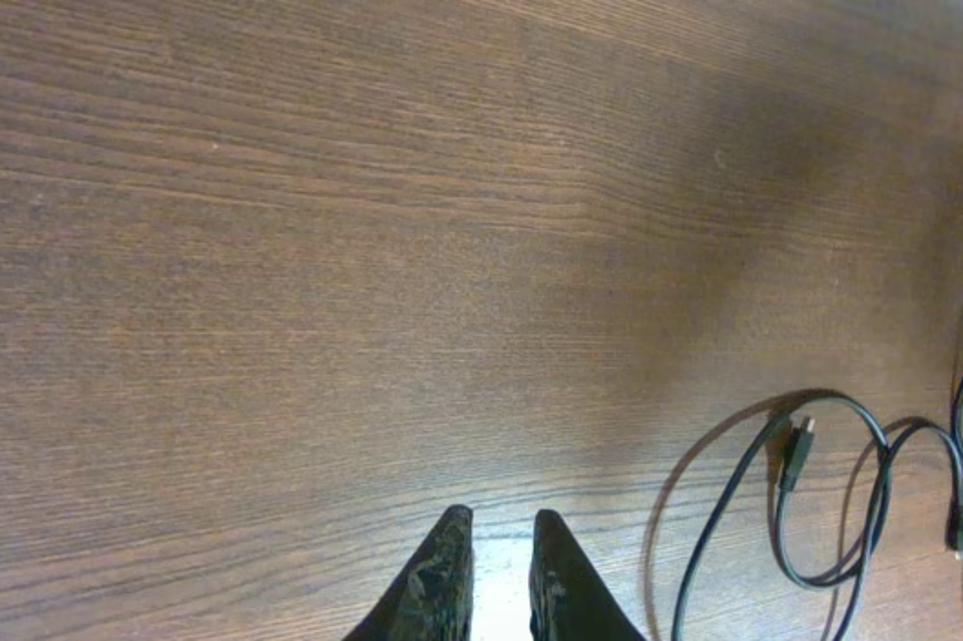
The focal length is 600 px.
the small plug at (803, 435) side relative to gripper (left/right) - Right.
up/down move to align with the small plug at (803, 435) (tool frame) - 16.6 centimetres down.
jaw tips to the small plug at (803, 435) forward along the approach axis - 25.4 centimetres.
